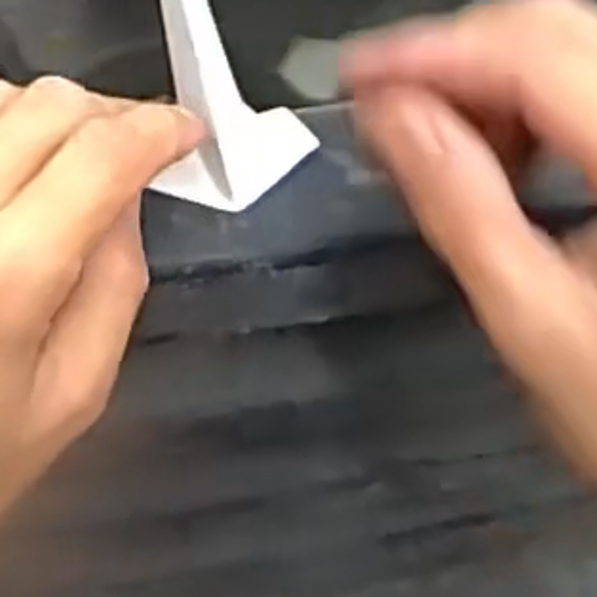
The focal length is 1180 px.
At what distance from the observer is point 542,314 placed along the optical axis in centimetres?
25.5

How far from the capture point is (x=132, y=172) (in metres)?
0.263

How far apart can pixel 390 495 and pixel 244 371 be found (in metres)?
0.125

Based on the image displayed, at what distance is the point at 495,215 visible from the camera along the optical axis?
10.07 inches

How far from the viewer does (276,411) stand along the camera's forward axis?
377mm

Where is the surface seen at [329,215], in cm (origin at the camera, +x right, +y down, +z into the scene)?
(0.8, -2.2, 32.7)

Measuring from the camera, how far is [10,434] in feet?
0.849

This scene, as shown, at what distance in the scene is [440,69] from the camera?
10.18 inches

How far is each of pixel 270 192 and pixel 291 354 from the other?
0.069m

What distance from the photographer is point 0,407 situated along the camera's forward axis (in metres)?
0.254

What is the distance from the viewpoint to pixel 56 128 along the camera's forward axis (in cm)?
26.4

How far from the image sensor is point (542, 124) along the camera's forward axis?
9.77 inches

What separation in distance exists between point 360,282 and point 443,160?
8.2 cm

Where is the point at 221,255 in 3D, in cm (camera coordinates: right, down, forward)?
(-2.1, -1.1, 31.8)

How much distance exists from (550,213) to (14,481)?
0.135m

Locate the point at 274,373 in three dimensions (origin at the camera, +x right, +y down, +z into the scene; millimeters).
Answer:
(-8, 24, 373)

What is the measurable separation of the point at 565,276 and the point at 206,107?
10.3 centimetres
